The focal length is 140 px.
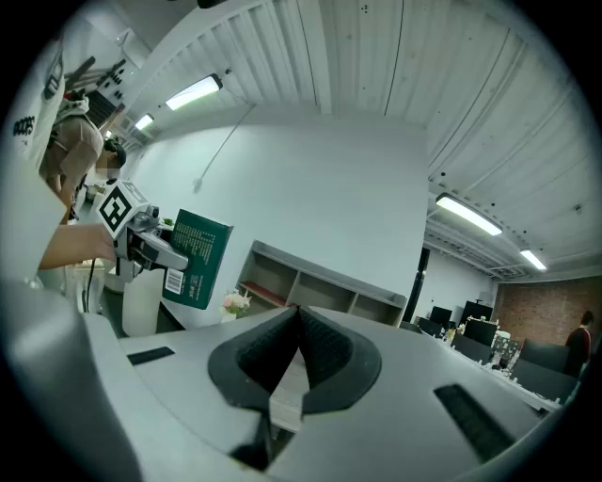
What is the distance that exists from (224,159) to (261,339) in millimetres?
1679

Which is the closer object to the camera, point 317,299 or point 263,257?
point 317,299

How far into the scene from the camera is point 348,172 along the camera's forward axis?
38.22 inches

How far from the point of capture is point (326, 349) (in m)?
0.072

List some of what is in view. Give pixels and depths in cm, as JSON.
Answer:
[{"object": "pack", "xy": [195, 260], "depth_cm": 18.9}, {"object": "shelf", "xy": [315, 288], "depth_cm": 83.1}]

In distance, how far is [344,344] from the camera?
0.199 ft

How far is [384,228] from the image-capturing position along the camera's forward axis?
83.9cm

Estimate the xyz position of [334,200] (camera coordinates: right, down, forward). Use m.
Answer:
(0.227, -0.257, 0.940)

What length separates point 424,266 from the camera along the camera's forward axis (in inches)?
125.85

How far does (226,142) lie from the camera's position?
134.2 cm

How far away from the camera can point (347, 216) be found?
2.953 ft

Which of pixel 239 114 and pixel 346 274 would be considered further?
pixel 239 114

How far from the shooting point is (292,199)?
3.288ft

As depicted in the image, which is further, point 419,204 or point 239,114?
point 239,114

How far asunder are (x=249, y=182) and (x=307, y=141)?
0.616m

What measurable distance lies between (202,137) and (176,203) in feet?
3.432

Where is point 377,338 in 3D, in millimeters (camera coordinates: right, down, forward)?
(40, 53, 60)

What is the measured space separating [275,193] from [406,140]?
126.6cm
